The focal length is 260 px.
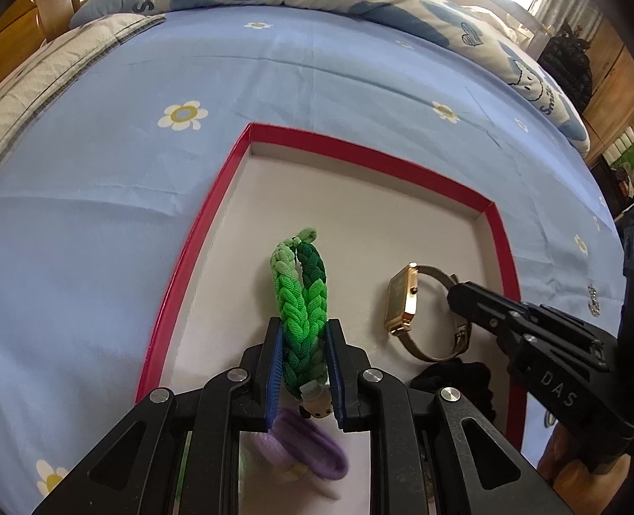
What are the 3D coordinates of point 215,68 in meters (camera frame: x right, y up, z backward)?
(-0.115, 0.223, -0.225)

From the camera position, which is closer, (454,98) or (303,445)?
(303,445)

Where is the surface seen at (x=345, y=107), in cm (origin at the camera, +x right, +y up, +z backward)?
(3.1, 15.0, -22.9)

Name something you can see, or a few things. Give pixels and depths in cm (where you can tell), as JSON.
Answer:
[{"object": "red-rimmed tray", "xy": [369, 156], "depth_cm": 17.8}, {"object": "watch", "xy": [401, 301], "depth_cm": 13.3}, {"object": "braided green bracelet", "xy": [300, 304]}, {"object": "purple hair tie", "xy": [298, 448]}, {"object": "silver chain", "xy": [592, 299]}, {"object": "black scrunchie", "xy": [457, 376], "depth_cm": 11.3}]

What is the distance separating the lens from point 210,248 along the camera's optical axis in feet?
0.455

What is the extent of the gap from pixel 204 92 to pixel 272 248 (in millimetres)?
188

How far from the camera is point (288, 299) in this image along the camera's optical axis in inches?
4.60

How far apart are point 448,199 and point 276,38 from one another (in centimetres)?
34.8

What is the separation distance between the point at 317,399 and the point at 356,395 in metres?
0.034

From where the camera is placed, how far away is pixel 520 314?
10.5 cm

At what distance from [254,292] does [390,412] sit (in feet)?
0.310

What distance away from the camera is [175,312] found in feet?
0.344

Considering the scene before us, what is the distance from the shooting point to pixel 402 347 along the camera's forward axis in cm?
13.8

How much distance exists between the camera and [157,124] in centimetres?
17.3

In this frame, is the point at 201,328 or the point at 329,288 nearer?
the point at 201,328

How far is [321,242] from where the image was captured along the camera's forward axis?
0.515 ft

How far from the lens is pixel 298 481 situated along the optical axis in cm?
9.2

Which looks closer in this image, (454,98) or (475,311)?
(475,311)
